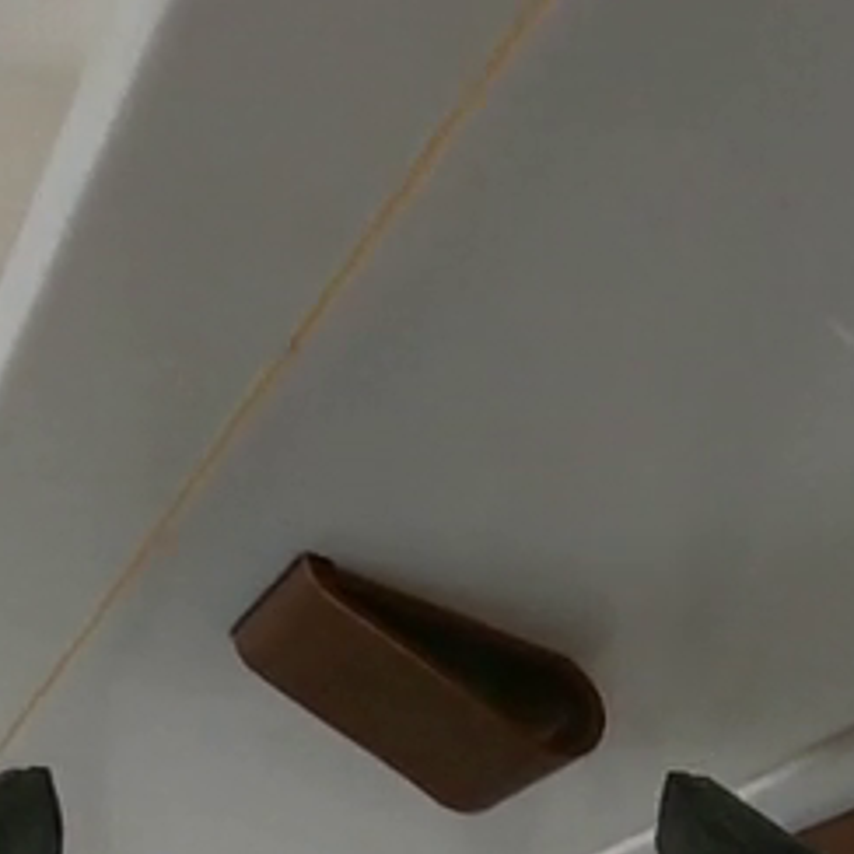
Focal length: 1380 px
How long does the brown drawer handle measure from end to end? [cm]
3.5 cm.
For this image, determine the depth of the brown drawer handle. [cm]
14.0 cm.
